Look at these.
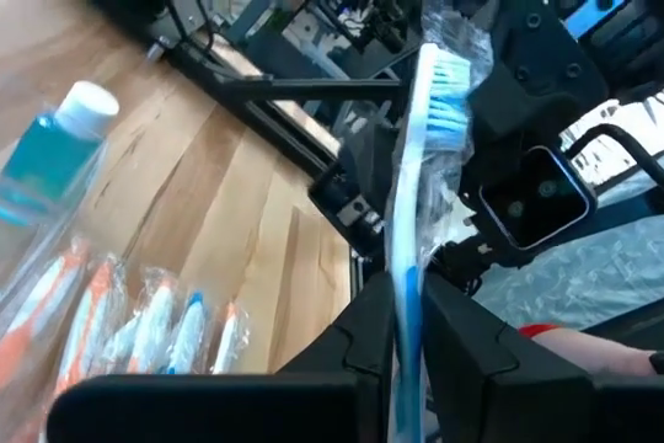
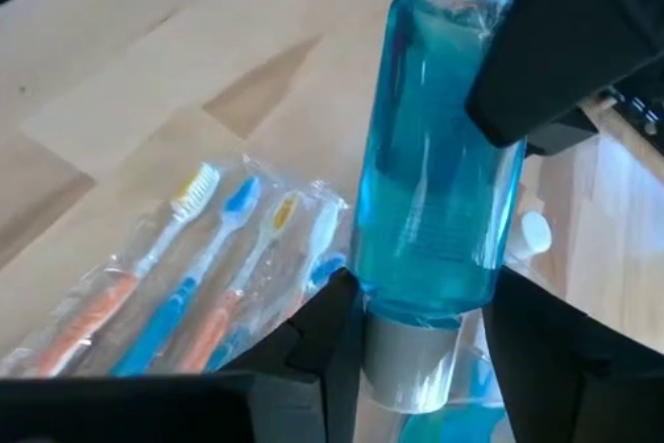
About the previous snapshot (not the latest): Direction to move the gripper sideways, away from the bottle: right.
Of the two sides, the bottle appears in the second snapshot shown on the right.
